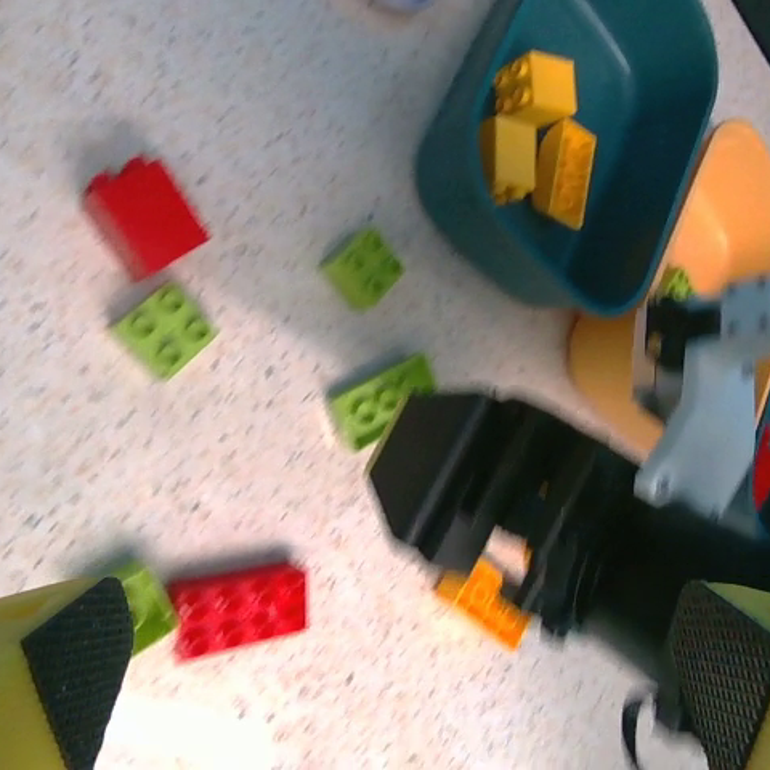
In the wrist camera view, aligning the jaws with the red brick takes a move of 10.5 centimeters to the left and 2.0 centimeters up.
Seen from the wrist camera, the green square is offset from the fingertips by 10.3 centimeters to the left.
